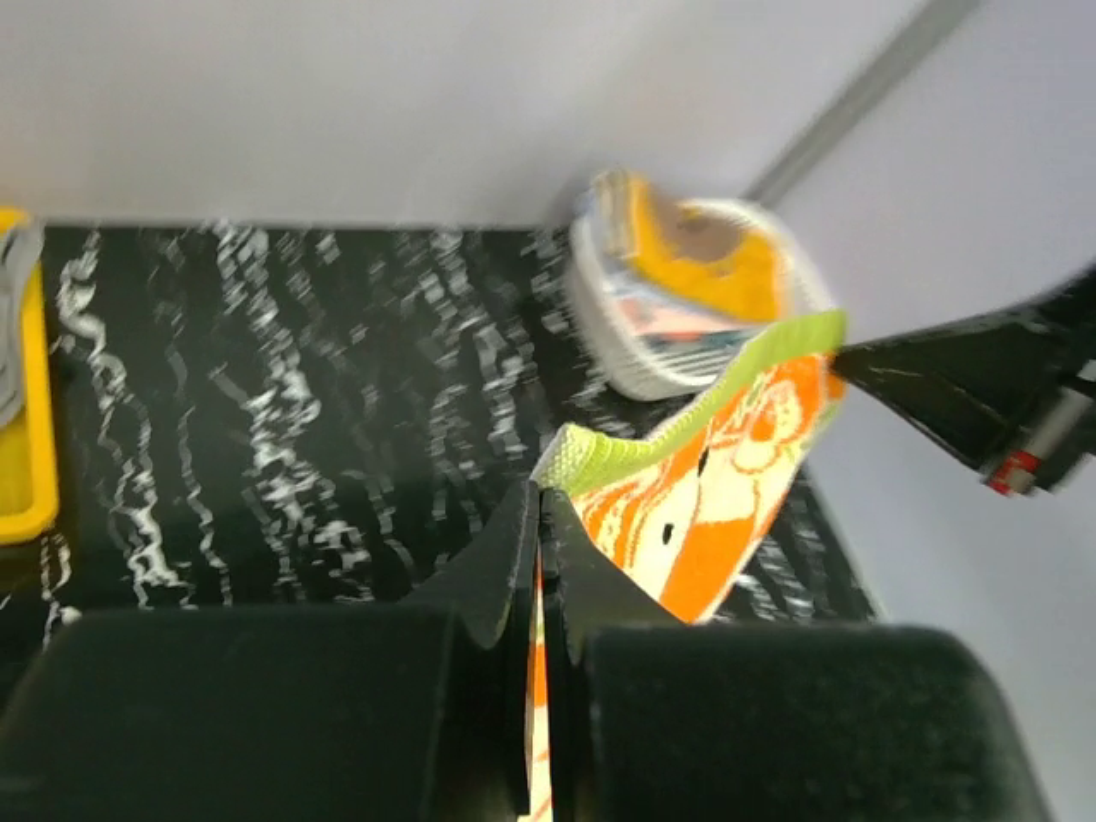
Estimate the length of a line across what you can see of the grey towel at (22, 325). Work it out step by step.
Actual size ≈ 12.8 cm
Edge pixels: (22, 225), (22, 408)
Size in pixels = 408 − 225 = 183 px
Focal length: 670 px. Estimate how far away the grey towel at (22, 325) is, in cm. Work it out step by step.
Distance = focal length × actual size ÷ size in pixels = 670 × 12.8 ÷ 183 = 46.9 cm
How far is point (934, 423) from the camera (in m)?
0.295
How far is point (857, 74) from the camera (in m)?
0.763
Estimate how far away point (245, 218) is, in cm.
63.5
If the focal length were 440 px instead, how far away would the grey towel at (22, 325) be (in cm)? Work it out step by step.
Distance = focal length × actual size ÷ size in pixels = 440 × 12.8 ÷ 183 = 30.8 cm
